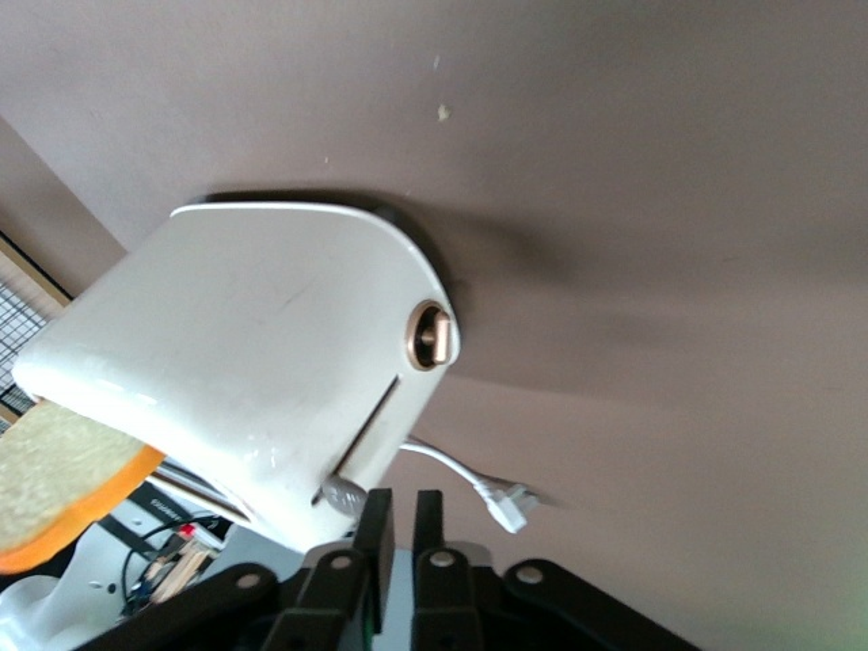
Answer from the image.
Quick one: lateral offset from the jaws to the round dial at pixel (431, 337) (cm)? Use a full sentence.
The lateral move that lines the hand up with the round dial at pixel (431, 337) is 0.5 cm to the right.
What advance is still needed to bring the fingertips level with the button at pixel (342, 491) (cm)? Use a full sentence.
Moving straight along its axis, the tool tip reaches the level of the button at pixel (342, 491) after 6.7 cm.
Does the hand's line of travel pass the toaster at pixel (258, 353) at a distance of 4 cm or less?
Nope
Point the gripper at the round dial at pixel (431, 337): going by the camera picture, up or down? Use a full sentence.
For the fingers to point right at the round dial at pixel (431, 337), the wrist-cam view says move up.
